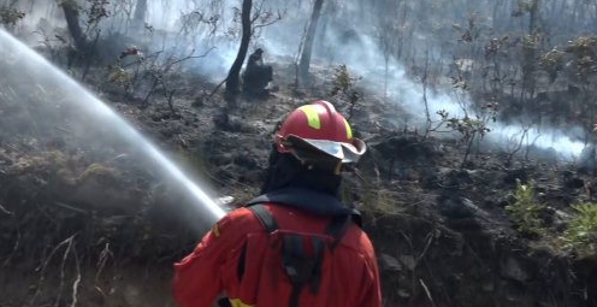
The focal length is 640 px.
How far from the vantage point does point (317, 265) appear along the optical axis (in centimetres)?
219

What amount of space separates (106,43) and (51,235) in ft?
20.4

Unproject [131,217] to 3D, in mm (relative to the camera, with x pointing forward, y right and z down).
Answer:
(5056, -1331, 509)

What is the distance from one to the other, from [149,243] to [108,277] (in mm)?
394

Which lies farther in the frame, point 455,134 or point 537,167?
point 455,134

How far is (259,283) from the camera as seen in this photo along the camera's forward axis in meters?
2.22

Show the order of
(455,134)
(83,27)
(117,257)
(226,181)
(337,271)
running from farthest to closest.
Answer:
(83,27) → (455,134) → (226,181) → (117,257) → (337,271)

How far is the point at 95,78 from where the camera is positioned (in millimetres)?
8631

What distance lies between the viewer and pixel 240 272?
2266 mm

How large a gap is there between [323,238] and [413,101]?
907cm

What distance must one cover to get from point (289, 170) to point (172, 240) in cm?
281

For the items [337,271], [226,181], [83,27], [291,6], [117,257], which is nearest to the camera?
[337,271]

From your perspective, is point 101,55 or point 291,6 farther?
point 291,6

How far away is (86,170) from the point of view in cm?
529

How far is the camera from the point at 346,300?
2326 millimetres

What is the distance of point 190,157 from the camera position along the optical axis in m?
5.87

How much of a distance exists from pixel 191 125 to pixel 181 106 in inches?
42.1

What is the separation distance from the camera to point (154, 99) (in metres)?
8.25

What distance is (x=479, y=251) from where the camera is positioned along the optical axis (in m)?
5.35

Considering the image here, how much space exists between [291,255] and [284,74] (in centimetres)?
1042

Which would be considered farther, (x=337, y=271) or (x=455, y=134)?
(x=455, y=134)

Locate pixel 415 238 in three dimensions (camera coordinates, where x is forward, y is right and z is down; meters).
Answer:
(5.35, 0.97, 0.71)

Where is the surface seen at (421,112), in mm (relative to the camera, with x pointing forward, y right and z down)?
(10322, 1968, -654)
